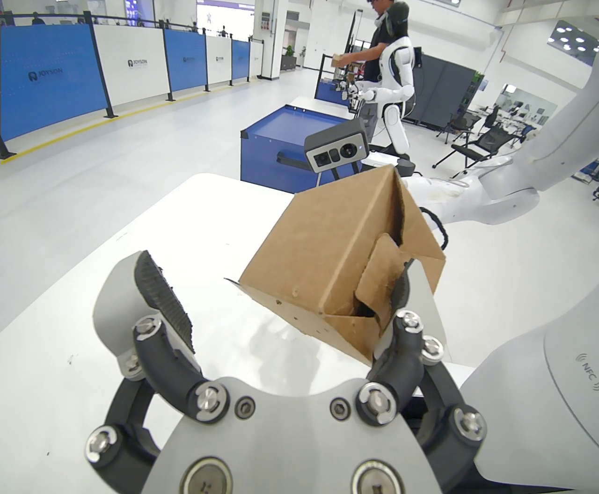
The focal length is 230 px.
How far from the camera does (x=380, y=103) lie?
2.031m

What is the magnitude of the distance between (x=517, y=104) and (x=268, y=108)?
6092 mm

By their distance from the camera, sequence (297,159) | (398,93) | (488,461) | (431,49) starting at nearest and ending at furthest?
(488,461) → (297,159) → (398,93) → (431,49)

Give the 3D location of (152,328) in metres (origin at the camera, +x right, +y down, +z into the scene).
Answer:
(-0.047, 0.026, 0.075)

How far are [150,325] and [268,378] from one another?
0.296 meters

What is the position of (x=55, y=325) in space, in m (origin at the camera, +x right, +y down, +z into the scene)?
(-0.365, 0.113, 0.322)

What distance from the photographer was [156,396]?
0.931ft

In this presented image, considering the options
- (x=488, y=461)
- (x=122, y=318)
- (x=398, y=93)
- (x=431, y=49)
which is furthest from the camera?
(x=431, y=49)

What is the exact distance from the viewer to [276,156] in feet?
2.411

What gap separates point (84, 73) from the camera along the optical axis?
7.558ft

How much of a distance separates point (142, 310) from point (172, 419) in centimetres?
28.6

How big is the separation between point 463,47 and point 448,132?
2383 mm

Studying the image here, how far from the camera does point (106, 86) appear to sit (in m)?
2.616

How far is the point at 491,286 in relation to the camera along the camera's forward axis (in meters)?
1.628

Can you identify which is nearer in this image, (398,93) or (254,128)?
(254,128)

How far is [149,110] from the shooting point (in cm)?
323.2

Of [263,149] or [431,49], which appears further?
[431,49]

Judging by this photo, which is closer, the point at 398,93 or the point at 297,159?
the point at 297,159

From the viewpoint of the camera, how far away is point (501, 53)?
4.588 meters

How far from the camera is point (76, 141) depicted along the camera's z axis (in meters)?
2.196

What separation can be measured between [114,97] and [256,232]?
3737mm

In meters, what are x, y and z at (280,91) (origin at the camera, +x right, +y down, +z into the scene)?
(-0.267, -3.867, 5.296)

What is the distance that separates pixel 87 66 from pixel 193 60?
6.977 ft
